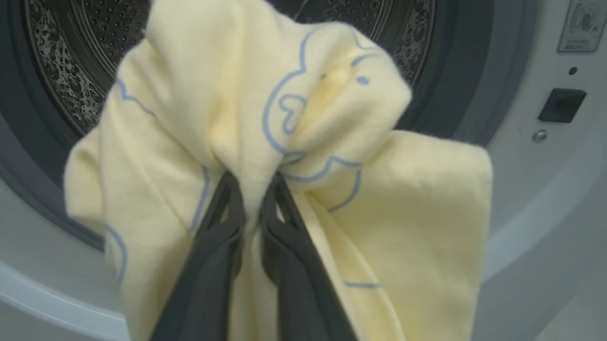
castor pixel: castor not visible
pixel of the clothes: (252, 86)
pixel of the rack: no rack in view
